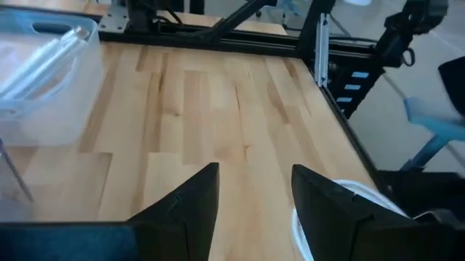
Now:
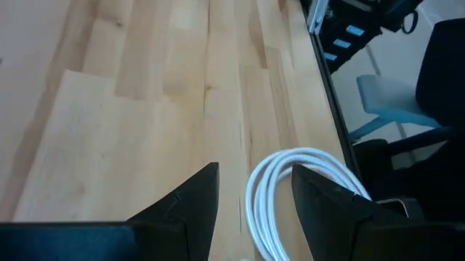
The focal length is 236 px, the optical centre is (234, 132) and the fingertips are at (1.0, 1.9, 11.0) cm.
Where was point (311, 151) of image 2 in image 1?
[341, 182]
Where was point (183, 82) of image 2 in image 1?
[227, 146]
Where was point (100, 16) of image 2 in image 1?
[164, 112]
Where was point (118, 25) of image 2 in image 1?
[176, 115]
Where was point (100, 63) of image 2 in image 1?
[170, 144]
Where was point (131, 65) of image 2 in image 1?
[189, 141]
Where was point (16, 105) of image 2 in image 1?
[124, 182]
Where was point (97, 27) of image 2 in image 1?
[163, 120]
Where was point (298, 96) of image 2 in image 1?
[321, 139]
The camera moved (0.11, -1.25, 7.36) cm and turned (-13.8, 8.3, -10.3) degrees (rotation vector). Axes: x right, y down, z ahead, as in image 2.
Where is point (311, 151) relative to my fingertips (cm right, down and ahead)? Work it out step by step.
Same point in image 1: (341, 182)
Lens distortion: small
With the camera's turn undone = (341, 182) rotated by (13.8, -8.3, 10.3) degrees = (295, 138)
Shift in x = 295 − 311 = -16 px
Pixels from centre = 295 − 234 = 61 px
Depth = (focal length × move right − pixels from centre × move ahead) ÷ shift = (236 × 0.11 − 61 × 7.36) ÷ (-16) = (25.96 − 448.96) ÷ (-16) = -423 ÷ (-16) = 26.4 cm
Right of the camera = (x − centre x) × depth ÷ focal length = (311 − 234) × 26.4 ÷ 236 = 8.6 cm
Down from the camera = (y − centre y) × depth ÷ focal length = (151 − 132) × 26.4 ÷ 236 = 2.1 cm
Offset = (right, down, depth) − fingertips = (8.6, 2.1, 26.4) − (1.0, 1.9, 11.0) = (7.6, 0.2, 15.4) cm
Between the fingers? no
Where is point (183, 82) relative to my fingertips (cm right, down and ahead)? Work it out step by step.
Same point in image 1: (227, 146)
Lens distortion: small
With the camera's turn undone = (227, 146) rotated by (13.8, -8.3, 10.3) degrees = (195, 84)
Shift in x = 195 − 183 = 12 px
Pixels from centre = 195 − 234 = -39 px
Depth = (focal length × move right − pixels from centre × move ahead) ÷ shift = (236 × 0.11 − (-39) × 7.36) ÷ 12 = (25.96 − (-287.04)) ÷ 12 = 313 ÷ 12 = 26.1 cm
Right of the camera = (x − centre x) × depth ÷ focal length = (183 − 234) × 26.1 ÷ 236 = -5.6 cm
Down from the camera = (y − centre y) × depth ÷ focal length = (82 − 132) × 26.1 ÷ 236 = -5.5 cm
Offset = (right, down, depth) − fingertips = (-5.6, -5.5, 26.1) − (1.0, 1.9, 11.0) = (-6.6, -7.4, 15.1) cm
Between the fingers? no
